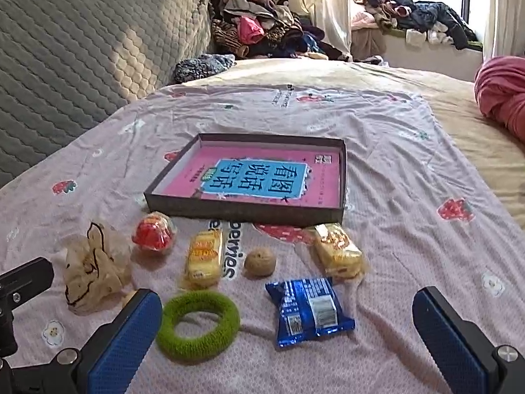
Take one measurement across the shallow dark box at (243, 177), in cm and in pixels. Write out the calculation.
Actual size ≈ 31.8 cm
Edges: (162, 171), (346, 185)
Apparent size = √((346 − 162)² + (185 − 171)²) = 185 px
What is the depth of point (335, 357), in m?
0.24
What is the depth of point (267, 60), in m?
1.65
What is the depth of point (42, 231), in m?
0.38
